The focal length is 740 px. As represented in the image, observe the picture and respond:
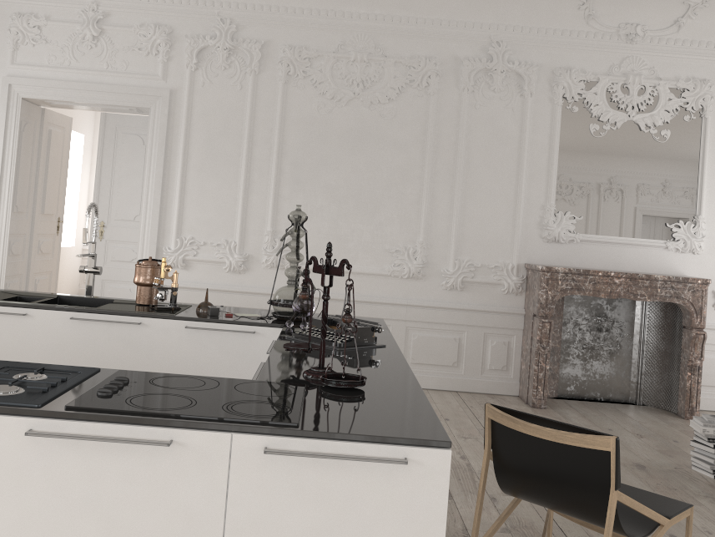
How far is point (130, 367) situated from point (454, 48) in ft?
14.5

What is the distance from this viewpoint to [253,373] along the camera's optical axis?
157 inches

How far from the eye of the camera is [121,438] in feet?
6.40

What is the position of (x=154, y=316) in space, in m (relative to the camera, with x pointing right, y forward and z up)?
(-1.09, 3.97, -0.26)

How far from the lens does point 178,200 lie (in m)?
6.81

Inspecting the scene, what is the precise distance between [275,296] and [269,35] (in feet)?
11.6

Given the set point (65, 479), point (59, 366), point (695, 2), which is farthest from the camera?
point (695, 2)

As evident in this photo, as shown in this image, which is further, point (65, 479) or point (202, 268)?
point (202, 268)

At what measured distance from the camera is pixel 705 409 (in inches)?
279

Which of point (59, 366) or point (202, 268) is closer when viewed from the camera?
point (59, 366)

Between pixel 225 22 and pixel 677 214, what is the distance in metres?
4.62

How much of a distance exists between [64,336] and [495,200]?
425 cm

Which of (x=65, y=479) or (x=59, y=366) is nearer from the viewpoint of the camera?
(x=65, y=479)

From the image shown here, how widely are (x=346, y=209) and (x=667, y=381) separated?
335cm

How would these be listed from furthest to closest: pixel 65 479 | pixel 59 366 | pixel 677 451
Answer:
pixel 677 451 > pixel 59 366 > pixel 65 479

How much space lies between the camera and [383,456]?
1975 mm

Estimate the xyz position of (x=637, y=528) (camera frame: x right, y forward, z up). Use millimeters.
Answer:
(1082, 2967, -998)

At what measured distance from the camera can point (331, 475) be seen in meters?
1.97

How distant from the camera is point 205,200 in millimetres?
6848

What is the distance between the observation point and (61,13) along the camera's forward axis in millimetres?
6708

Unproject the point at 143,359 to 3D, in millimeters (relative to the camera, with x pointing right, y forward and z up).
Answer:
(-1148, 3977, -484)

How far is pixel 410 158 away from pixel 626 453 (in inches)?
123

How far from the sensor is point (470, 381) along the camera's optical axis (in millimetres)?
6993
